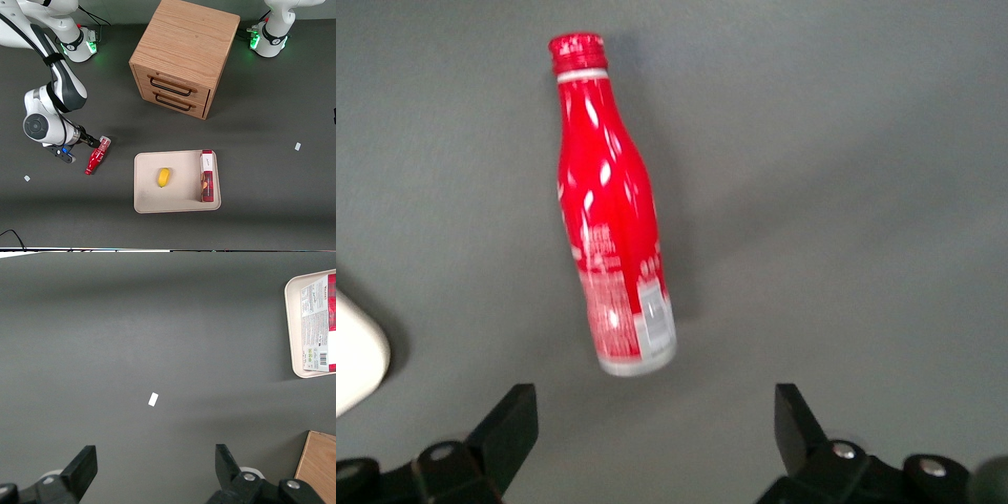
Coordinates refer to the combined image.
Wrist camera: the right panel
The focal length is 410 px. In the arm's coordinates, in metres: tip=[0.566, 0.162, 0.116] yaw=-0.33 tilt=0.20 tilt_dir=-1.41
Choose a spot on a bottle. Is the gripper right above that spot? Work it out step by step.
Bottle: at (607, 253)
Where the gripper would land: (646, 312)
Error right in the image ≈ -0.018 m
Error up in the image ≈ 0.035 m
Image right, in the arm's axes = (cos(yaw), sin(yaw)) = (cos(-0.33), sin(-0.33)) = (0.946, -0.324)
Image up, in the arm's axes = (-sin(yaw), cos(yaw)) = (0.324, 0.946)
Move = error right × image right + error up × image up = -0.018 × (0.946, -0.324) + 0.035 × (0.324, 0.946) = (-0.006, 0.039) m
Goal = tip + move = (0.566, 0.162) + (-0.006, 0.039) = (0.560, 0.201) m
Length of the move = √((-0.006)² + 0.039²) = 0.039 m
Lined up (within 0.02 m)? 0.039 ≥ 0.02, so no
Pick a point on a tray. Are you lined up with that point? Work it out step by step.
Tray: at (351, 356)
Where the gripper would land: (646, 312)
Error right in the image ≈ -0.183 m
Error up in the image ≈ -0.034 m
Image right, in the arm's axes = (cos(yaw), sin(yaw)) = (cos(-0.33), sin(-0.33)) = (0.946, -0.324)
Image up, in the arm's axes = (-sin(yaw), cos(yaw)) = (0.324, 0.946)
Move = error right × image right + error up × image up = -0.183 × (0.946, -0.324) + (-0.034) × (0.324, 0.946) = (-0.184, 0.027) m
Goal = tip + move = (0.566, 0.162) + (-0.184, 0.027) = (0.382, 0.189) m
Length of the move = √((-0.184)² + 0.027²) = 0.186 m
Lined up (within 0.02 m)? 0.186 ≥ 0.02, so no
